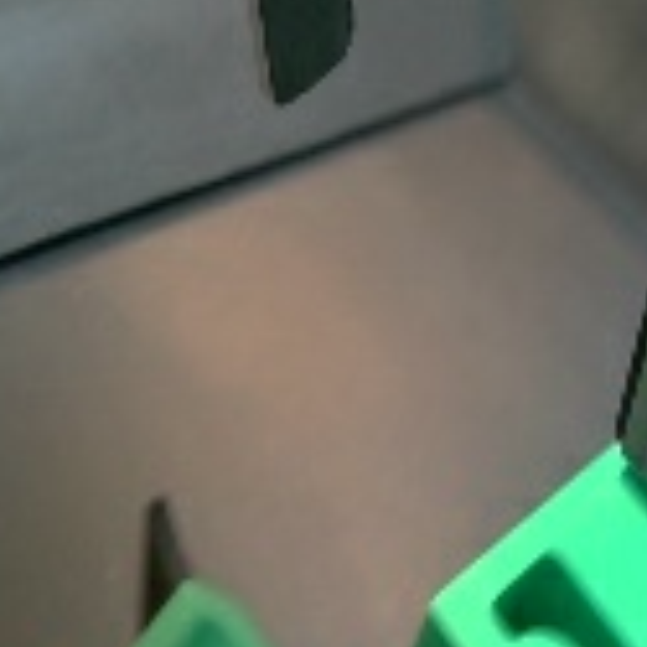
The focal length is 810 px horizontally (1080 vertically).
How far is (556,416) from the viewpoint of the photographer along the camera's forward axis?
0.411 meters

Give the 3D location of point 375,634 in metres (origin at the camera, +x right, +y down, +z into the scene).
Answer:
(0.021, 0.093, 0.320)

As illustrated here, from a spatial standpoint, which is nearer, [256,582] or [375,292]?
[256,582]

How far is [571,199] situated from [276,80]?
1.367 ft

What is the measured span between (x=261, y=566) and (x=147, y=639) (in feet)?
0.403

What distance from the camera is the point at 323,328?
16.28 inches

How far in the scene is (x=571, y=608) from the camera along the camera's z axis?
295 millimetres

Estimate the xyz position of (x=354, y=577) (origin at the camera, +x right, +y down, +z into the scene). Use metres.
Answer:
(0.013, 0.079, 0.333)

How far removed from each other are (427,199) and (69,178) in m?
0.206

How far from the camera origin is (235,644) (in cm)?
21.2

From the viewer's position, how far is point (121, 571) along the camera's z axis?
12.40 inches

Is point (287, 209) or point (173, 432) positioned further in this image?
point (287, 209)

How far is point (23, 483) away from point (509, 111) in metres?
0.394

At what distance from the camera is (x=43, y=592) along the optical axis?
0.304m

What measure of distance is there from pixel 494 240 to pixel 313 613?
23.6cm

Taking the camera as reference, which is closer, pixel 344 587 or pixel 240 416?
pixel 344 587

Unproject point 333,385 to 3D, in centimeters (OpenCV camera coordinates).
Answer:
(0.6, 2.3, 39.2)

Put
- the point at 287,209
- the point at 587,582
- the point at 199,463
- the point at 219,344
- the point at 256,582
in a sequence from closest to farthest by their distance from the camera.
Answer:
the point at 587,582
the point at 256,582
the point at 199,463
the point at 219,344
the point at 287,209

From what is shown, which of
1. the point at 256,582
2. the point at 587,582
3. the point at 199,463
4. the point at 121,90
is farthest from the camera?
the point at 121,90

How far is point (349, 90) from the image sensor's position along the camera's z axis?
1.680ft

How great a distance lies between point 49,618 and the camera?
29.9 cm

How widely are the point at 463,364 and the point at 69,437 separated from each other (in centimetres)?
19.3

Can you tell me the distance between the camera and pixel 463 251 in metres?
0.475
